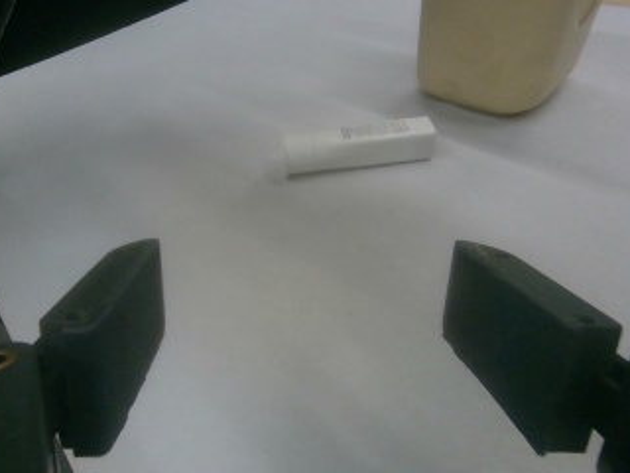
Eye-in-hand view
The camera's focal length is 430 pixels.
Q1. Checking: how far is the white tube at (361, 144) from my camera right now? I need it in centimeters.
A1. The camera is 24.5 cm from the white tube at (361, 144).

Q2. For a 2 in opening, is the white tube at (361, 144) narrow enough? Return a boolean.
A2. True

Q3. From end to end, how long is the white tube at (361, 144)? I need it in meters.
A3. About 0.088 m, I think.

